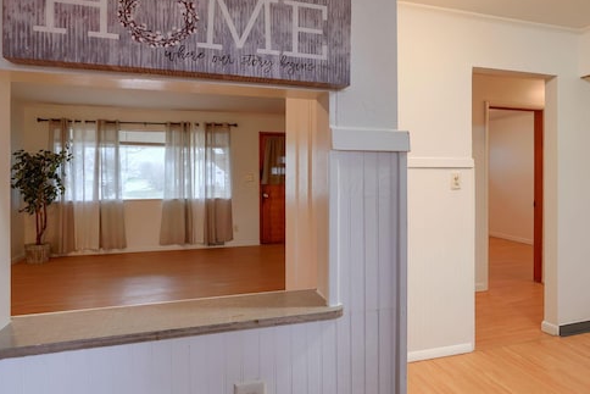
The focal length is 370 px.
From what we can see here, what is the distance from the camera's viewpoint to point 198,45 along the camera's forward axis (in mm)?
972

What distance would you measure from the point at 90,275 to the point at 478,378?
4.19 m

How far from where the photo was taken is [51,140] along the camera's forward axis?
216 inches

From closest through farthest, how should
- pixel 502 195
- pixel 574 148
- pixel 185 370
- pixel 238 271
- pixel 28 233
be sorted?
pixel 185 370
pixel 574 148
pixel 238 271
pixel 28 233
pixel 502 195

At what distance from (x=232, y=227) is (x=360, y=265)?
533 centimetres

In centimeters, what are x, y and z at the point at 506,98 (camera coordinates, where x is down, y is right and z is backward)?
(-107, 230, -389)

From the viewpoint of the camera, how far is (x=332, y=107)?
1121 mm

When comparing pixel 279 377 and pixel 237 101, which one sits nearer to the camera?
pixel 279 377

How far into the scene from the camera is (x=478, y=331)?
2834 mm

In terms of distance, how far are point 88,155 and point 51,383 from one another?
530cm

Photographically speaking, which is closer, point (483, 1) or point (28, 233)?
point (483, 1)

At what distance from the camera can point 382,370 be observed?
121 centimetres

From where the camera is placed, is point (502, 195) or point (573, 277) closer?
point (573, 277)

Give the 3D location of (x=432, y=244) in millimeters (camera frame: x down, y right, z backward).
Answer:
(310, 904, -2411)

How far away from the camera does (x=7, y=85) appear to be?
3.48ft

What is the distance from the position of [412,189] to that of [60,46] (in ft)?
6.53

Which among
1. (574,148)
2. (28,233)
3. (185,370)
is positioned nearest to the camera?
(185,370)

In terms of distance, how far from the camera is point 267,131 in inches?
256

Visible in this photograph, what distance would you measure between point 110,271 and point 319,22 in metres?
4.55

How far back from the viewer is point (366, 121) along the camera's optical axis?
1.15m

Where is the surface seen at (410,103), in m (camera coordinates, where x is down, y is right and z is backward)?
(-0.61, 0.74, -2.35)

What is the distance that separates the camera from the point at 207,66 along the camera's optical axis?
0.98 m

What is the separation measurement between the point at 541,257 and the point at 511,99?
181cm
